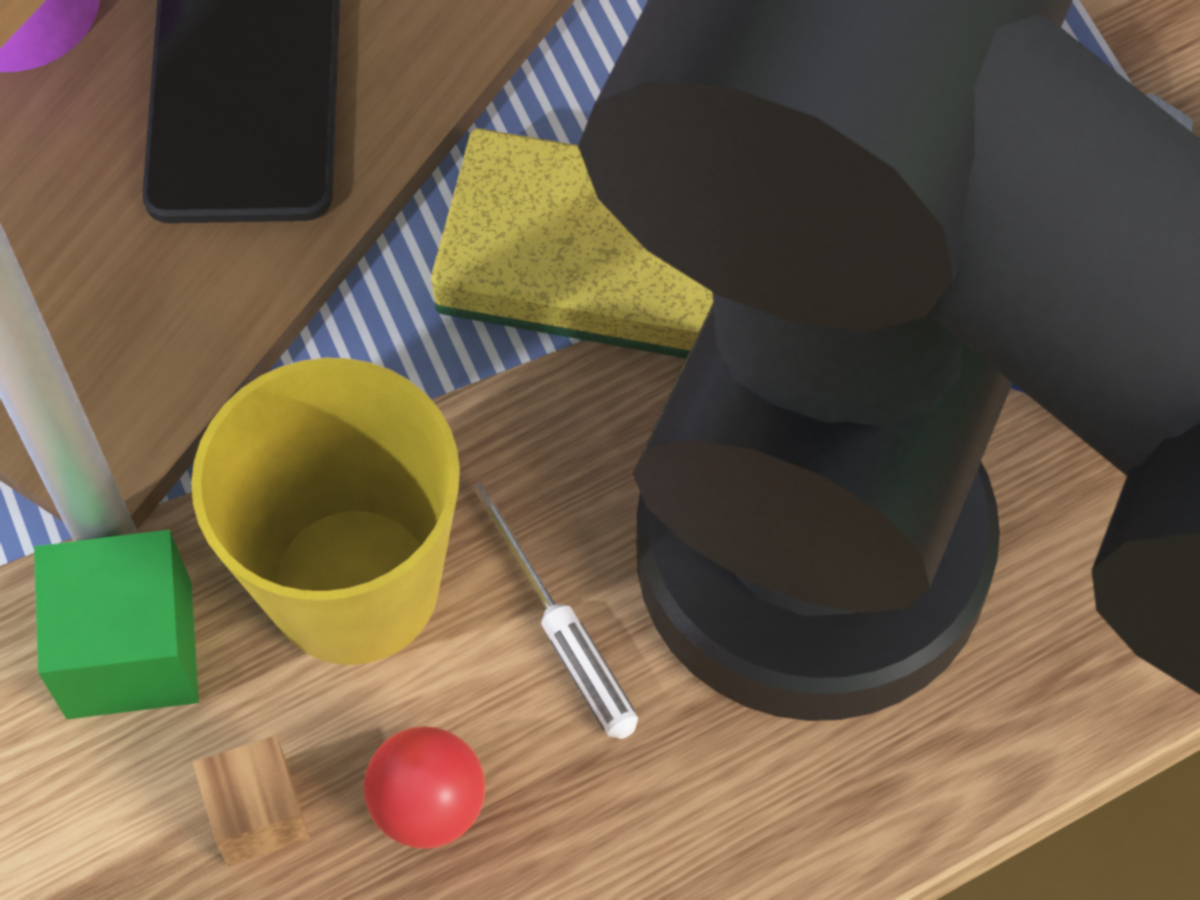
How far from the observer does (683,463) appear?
2.339 ft

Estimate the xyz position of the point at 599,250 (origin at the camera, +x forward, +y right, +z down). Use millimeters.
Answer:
(889, 0, -72)

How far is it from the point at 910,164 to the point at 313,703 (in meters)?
0.376

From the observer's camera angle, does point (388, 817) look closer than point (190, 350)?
Yes

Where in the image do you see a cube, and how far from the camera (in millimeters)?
(251, 800), 797 millimeters

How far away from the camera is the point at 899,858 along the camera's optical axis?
81.6cm

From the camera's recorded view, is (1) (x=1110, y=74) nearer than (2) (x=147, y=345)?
Yes

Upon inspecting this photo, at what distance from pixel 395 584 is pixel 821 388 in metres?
0.169

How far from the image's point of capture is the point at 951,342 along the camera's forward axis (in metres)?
0.682

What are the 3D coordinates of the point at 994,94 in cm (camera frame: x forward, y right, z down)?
(55.6, 8.9, -8.1)

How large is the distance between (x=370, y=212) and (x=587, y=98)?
0.100 metres

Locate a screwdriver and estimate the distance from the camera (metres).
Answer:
(572, 643), 0.837 metres

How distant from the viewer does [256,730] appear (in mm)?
838

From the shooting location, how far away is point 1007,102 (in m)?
0.556

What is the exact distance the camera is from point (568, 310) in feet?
2.895

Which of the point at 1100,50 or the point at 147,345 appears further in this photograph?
the point at 1100,50

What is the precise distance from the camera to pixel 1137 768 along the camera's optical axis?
2.725 feet

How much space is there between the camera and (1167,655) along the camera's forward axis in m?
0.593

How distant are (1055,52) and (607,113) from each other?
104 millimetres
